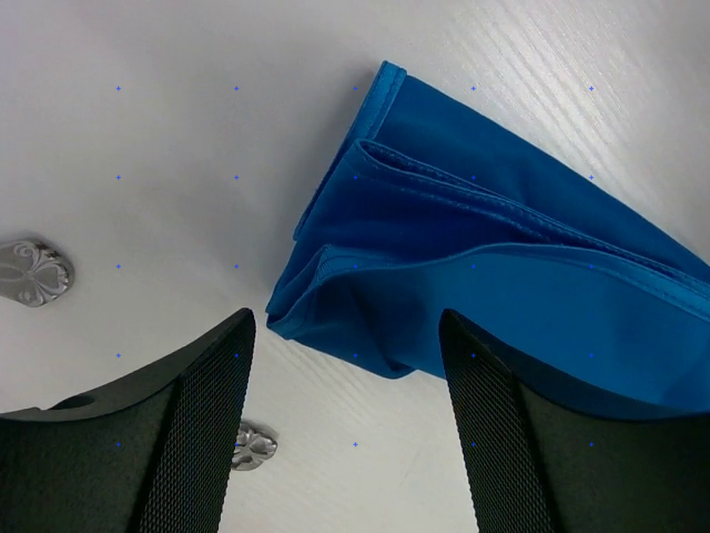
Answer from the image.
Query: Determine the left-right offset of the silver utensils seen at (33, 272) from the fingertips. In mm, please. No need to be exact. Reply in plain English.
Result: Should be 119 mm left.
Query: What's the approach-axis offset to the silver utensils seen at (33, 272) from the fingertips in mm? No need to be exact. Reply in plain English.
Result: 23 mm or so.
